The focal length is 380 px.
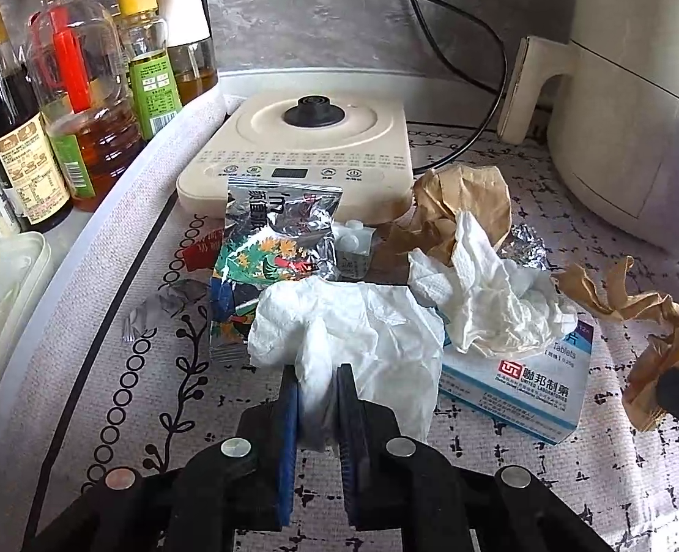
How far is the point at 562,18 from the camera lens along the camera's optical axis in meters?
0.30

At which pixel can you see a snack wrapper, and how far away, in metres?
(278, 245), 0.178 metres

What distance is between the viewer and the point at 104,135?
0.24 metres

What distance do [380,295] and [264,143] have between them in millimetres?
208

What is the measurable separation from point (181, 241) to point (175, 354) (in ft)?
0.31

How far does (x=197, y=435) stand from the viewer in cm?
15.2

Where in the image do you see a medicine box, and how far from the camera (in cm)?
(517,380), 14.9 cm

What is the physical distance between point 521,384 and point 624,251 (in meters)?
0.20

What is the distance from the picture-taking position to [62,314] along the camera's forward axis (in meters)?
0.17

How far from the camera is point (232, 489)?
0.218 ft

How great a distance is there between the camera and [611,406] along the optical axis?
0.16 metres

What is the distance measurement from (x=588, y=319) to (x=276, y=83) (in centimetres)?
38.7

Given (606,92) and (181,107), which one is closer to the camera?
(606,92)

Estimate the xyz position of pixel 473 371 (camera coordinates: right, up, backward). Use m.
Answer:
(0.059, -0.041, -0.153)

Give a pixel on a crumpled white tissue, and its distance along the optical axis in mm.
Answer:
(364, 331), 130 mm

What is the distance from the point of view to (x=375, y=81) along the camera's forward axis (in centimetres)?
38.2

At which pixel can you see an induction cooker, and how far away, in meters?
[303, 147], 0.285 meters

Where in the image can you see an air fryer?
[670,92]

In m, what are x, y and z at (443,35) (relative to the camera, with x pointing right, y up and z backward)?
(0.120, 0.266, -0.346)

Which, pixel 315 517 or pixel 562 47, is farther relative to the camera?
pixel 562 47

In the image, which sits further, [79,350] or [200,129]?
[200,129]

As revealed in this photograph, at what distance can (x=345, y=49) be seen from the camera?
0.37 m
